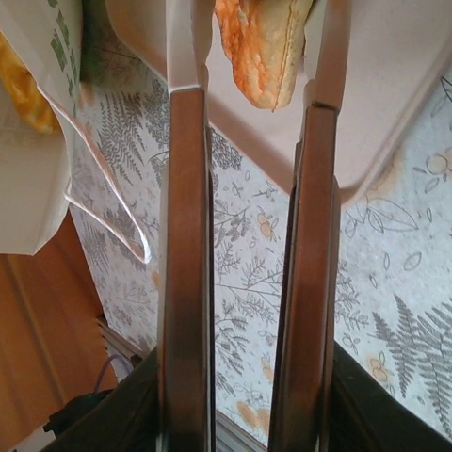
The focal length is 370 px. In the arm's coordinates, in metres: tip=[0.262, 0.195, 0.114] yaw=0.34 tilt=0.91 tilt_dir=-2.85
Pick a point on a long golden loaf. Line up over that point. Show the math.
Long golden loaf: pixel (262, 30)
Spot straight below the gripper: (438, 238)
Gap right in the picture ≈ -0.045 m
Gap up in the picture ≈ 0.079 m
Picture right, in the arm's axes = (cos(yaw), sin(yaw)) = (cos(0.34), sin(0.34)) = (0.943, 0.333)
Picture up, in the arm's axes = (-sin(yaw), cos(yaw)) = (-0.333, 0.943)
Move = gap right · picture right + gap up · picture up = -0.045 · (0.943, 0.333) + 0.079 · (-0.333, 0.943) = (-0.069, 0.060) m
Target = tip + move = (0.262, 0.195) + (-0.069, 0.060) = (0.193, 0.255) m
Distance to move = √((-0.069)² + 0.060²) = 0.091 m
Lined up already (within 0.02 m)? 0.091 ≥ 0.02, so no
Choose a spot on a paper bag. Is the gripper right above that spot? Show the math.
Paper bag: pixel (1, 171)
Spot straight below the gripper: (438, 238)
Gap right in the picture ≈ -0.309 m
Gap up in the picture ≈ -0.013 m, ignoring height (the point only appears above the landing spot because of the viewpoint)
Picture right, in the arm's axes = (cos(yaw), sin(yaw)) = (cos(0.34), sin(0.34)) = (0.943, 0.333)
Picture up, in the arm's axes = (-sin(yaw), cos(yaw)) = (-0.333, 0.943)
Move = gap right · picture right + gap up · picture up = -0.309 · (0.943, 0.333) + (-0.013) · (-0.333, 0.943) = (-0.287, -0.115) m
Target = tip + move = (0.262, 0.195) + (-0.287, -0.115) = (-0.025, 0.080) m
Distance to move = √((-0.287)² + (-0.115)²) = 0.309 m
Lined up (within 0.02 m)? 0.309 ≥ 0.02, so no
